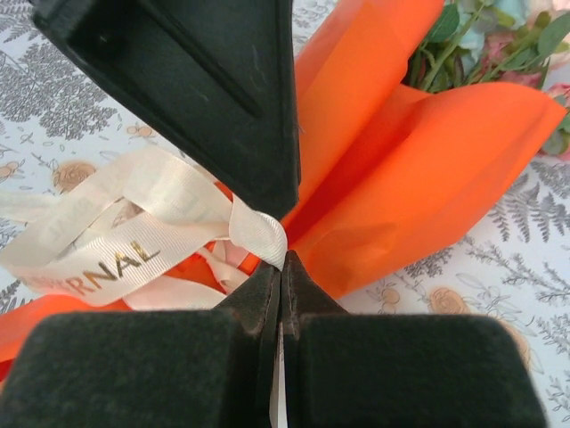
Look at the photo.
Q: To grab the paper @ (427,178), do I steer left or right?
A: For the paper @ (427,178), it's right.
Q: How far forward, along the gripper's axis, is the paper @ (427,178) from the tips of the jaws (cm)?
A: 6.8 centimetres more.
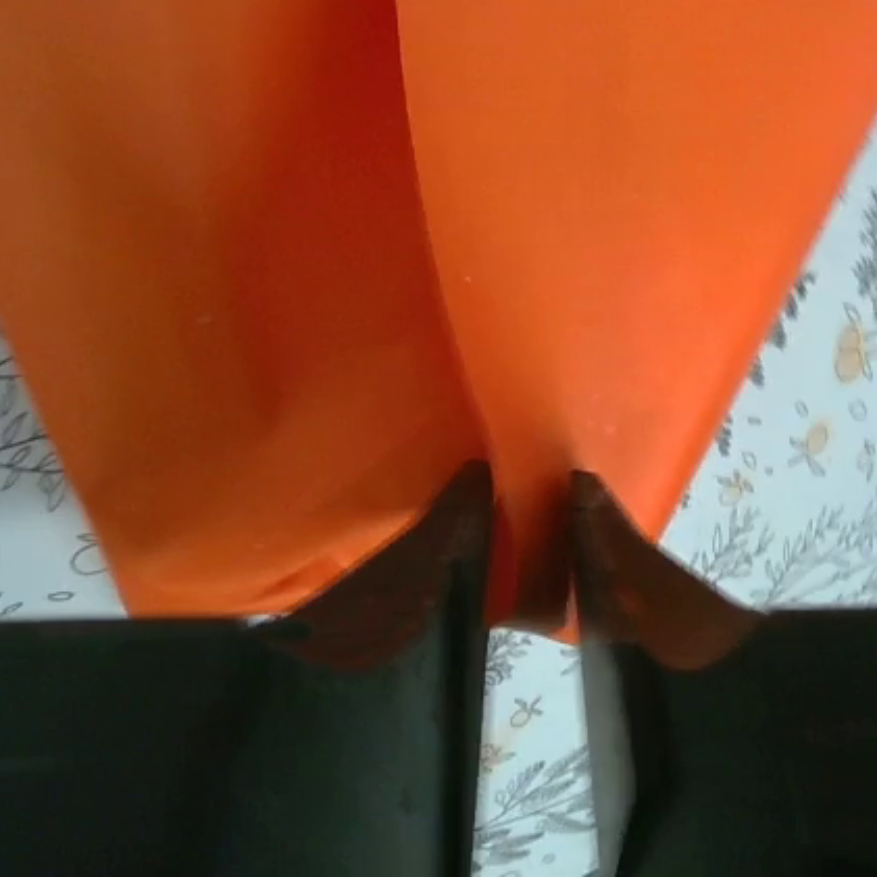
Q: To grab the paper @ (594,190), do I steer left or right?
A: For the paper @ (594,190), it's right.
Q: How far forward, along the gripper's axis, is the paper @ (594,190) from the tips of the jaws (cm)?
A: 4.7 centimetres more.
